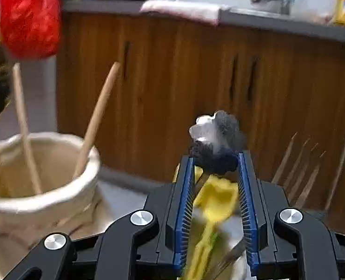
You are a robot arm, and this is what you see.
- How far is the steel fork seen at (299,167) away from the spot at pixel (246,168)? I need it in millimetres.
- Best guess: 965 millimetres.
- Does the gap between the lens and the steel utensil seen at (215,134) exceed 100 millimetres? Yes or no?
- yes
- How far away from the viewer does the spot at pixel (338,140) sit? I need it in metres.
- Close to 0.884 metres.
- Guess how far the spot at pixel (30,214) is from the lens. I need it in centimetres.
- It's about 12.1 centimetres away.
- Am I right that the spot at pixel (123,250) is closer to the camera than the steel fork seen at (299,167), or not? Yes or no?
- yes
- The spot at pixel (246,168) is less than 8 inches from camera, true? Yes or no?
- yes
